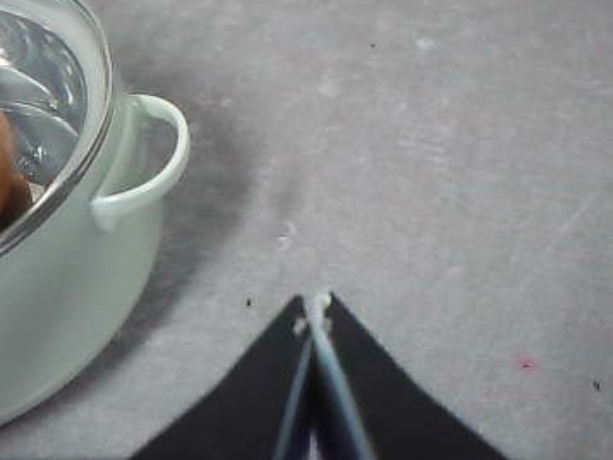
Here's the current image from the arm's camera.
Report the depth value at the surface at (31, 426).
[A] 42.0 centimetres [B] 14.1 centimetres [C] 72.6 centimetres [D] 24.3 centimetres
A
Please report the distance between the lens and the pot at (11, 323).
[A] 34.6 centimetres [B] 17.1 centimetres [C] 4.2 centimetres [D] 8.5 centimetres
A
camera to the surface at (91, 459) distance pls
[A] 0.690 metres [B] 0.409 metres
B
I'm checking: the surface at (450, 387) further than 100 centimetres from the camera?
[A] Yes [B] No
B
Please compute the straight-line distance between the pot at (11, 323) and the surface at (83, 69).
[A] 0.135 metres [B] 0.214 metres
A
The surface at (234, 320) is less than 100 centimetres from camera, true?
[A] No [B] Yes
B
